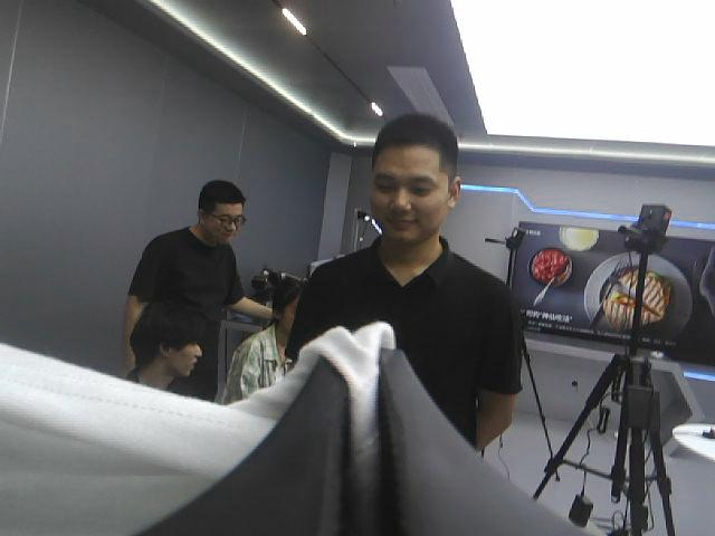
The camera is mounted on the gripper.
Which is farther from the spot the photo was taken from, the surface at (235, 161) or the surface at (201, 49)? surface at (235, 161)
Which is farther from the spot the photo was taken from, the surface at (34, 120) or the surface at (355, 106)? surface at (355, 106)
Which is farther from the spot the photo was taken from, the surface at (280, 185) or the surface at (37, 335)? surface at (280, 185)
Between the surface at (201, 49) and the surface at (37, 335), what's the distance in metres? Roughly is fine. 2.0
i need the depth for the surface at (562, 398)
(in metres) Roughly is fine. 4.9
